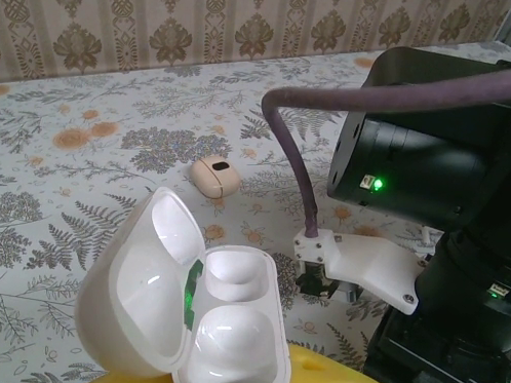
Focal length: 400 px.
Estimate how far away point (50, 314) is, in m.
0.319
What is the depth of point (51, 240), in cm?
37.1
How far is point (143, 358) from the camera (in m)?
0.063
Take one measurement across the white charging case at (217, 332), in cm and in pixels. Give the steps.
Physical size ≈ 4.0 cm
Edge pixels: (100, 255), (289, 379)
Apparent size = √((289 - 100)² + (379 - 255)²) = 226 px
